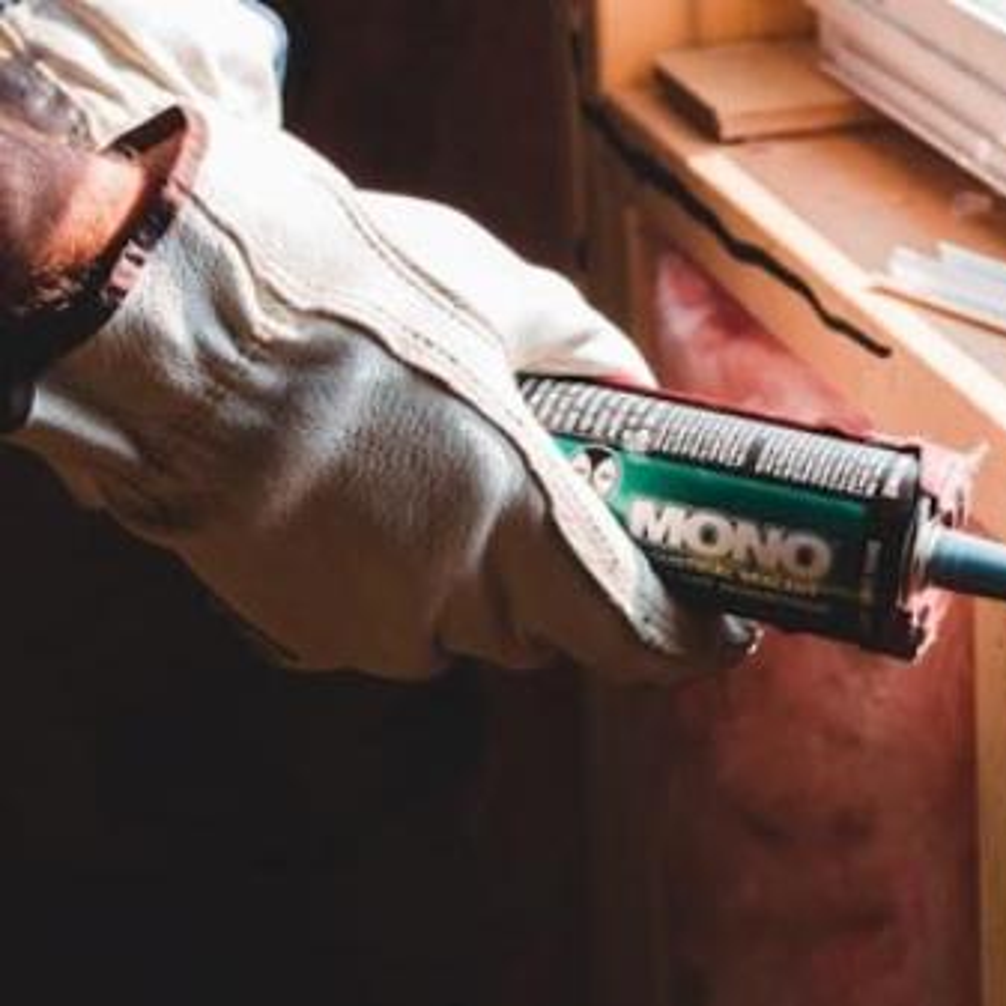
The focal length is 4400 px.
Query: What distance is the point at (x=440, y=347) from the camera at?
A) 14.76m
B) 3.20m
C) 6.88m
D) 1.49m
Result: D)
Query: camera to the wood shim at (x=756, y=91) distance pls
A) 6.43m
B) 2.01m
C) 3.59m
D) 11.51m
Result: B)
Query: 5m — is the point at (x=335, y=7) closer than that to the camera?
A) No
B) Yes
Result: B)
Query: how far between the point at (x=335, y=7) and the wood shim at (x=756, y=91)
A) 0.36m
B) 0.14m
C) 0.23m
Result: A)
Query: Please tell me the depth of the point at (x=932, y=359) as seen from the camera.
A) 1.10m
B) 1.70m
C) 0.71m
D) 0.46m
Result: B)
